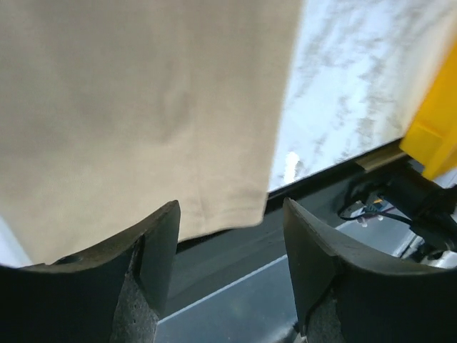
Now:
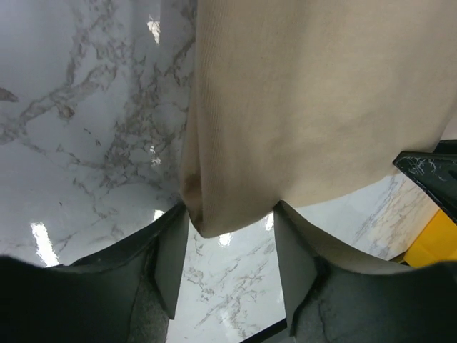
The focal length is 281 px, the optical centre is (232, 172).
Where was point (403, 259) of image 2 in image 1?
[402, 150]
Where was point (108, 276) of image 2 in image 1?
on the gripper
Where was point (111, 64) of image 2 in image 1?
out of view
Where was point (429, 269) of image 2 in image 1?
on the gripper
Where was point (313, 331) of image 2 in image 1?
on the gripper
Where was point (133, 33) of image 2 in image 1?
out of view
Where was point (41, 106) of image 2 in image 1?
out of view
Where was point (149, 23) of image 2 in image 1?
out of view
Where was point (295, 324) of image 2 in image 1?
on the gripper
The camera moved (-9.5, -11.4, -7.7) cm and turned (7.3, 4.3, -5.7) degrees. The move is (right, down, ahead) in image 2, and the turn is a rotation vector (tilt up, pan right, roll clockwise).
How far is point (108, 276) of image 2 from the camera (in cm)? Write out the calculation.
Same point in image 1: it moves with the camera, so can't triangulate
Depth by eye ≈ 5.4 cm
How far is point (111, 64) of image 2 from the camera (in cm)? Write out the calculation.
Same point in image 1: out of view, so can't triangulate
Depth by eye ≈ 9.4 cm
